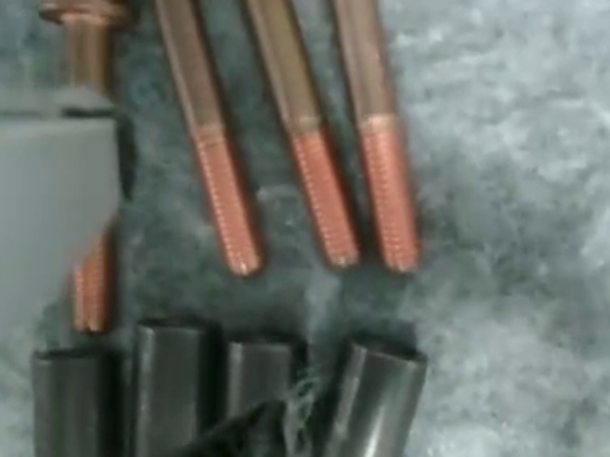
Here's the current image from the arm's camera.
> Estimate depth: the spot at pixel (60, 44). Tell me briefly.
6.7 inches or so.
> 10 inches: is the spot at pixel (412, 288) farther than that from the camera? Return a boolean.
false
> Tell me the distance from the viewpoint to the spot at pixel (380, 81). Tell me briefly.
Roughly 5.7 inches from the viewpoint.
> Tell me the distance from the camera to the spot at pixel (497, 15). Tell me briefly.
The depth is 5.8 inches.
> How far back from the lens is the spot at pixel (165, 81)? Tell me briefly.
About 6.4 inches.
> Now find how far the spot at pixel (601, 244) is from the spot at pixel (412, 288). Tell me briefly.
roughly 1.5 inches
